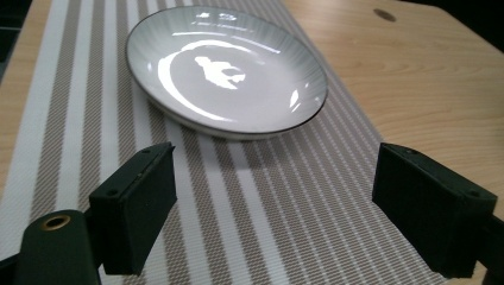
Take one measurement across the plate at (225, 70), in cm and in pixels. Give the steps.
Physical size ≈ 16.9 cm
Edges: (127, 40), (322, 105)
Size in pixels = √((322 − 127)² + (105 − 40)²) = 206 px
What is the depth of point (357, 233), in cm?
18.7
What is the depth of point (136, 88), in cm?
22.1
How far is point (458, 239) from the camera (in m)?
0.066
